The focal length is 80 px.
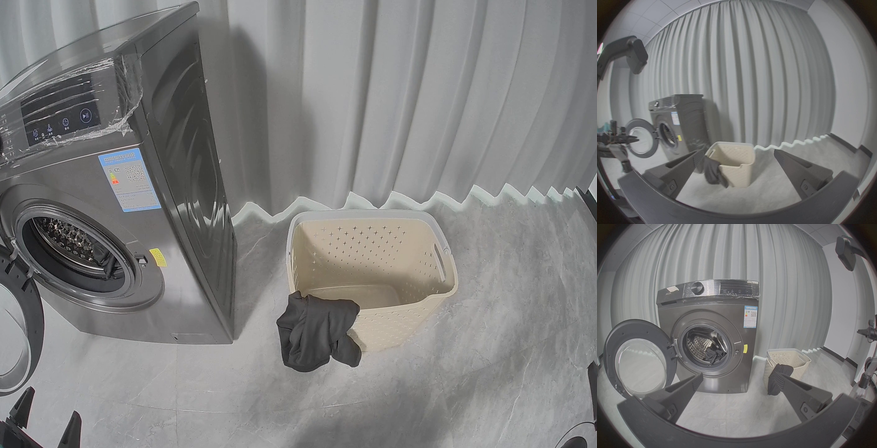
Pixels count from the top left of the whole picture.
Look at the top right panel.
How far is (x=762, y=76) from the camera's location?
2.823 feet

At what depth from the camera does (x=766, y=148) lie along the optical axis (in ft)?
3.388

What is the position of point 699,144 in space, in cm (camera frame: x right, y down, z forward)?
(-40.5, 34.9, 72.6)

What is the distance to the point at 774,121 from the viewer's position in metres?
0.971

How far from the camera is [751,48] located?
80.5 centimetres

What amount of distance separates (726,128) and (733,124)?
120 mm

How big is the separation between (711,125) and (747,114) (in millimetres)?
558

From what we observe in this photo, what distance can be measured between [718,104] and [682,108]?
1.603ft

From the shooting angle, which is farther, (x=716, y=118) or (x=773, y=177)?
(x=716, y=118)

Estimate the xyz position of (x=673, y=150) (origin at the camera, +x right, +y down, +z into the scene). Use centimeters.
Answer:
(-70.1, 43.0, 61.7)

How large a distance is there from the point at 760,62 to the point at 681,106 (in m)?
0.993

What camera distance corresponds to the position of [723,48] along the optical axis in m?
0.843

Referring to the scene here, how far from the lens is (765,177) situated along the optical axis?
1.884ft

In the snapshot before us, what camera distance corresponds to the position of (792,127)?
935 mm

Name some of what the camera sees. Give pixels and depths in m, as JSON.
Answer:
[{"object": "dark garment", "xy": [712, 174], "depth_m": 0.455}, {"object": "cream laundry basket", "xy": [743, 154], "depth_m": 0.688}, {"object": "grey washing machine", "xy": [684, 117], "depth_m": 0.557}]

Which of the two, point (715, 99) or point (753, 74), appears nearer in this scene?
point (753, 74)

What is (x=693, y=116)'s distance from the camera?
67.6 cm

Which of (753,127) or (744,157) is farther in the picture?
(753,127)
